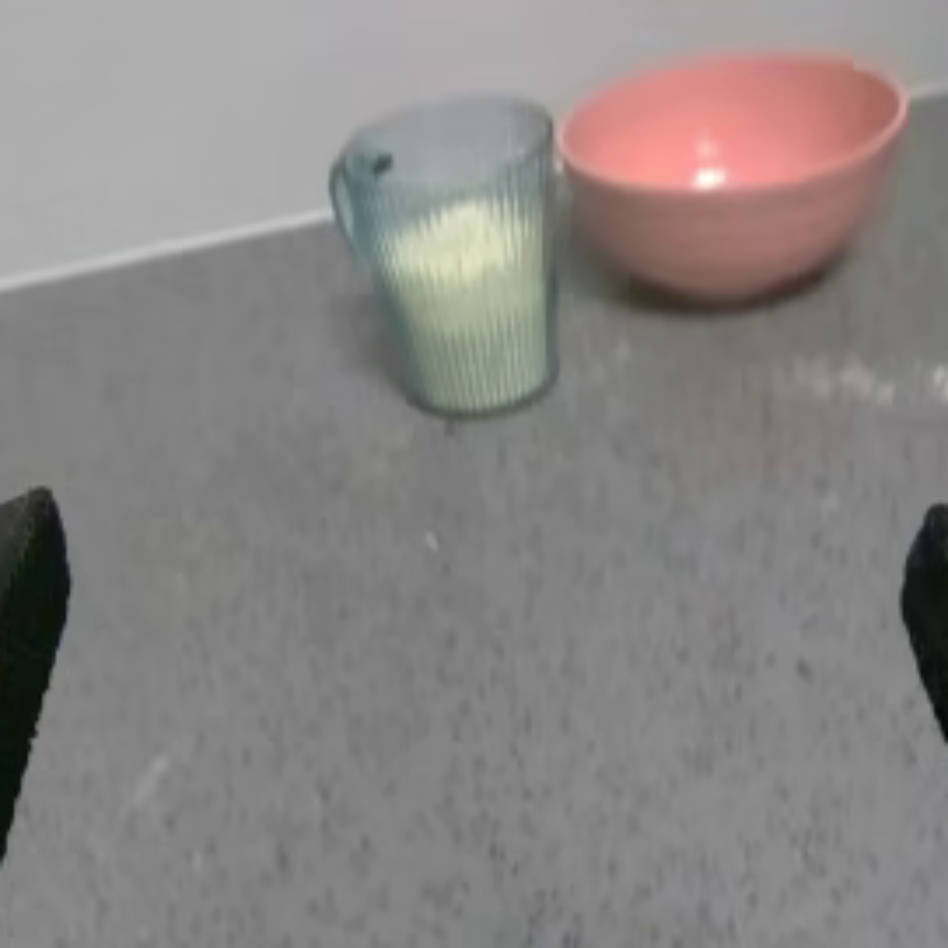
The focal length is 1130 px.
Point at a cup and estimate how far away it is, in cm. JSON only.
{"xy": [460, 253], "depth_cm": 43.2}
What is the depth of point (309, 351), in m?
0.560
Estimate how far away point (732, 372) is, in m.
0.478
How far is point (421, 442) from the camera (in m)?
0.484
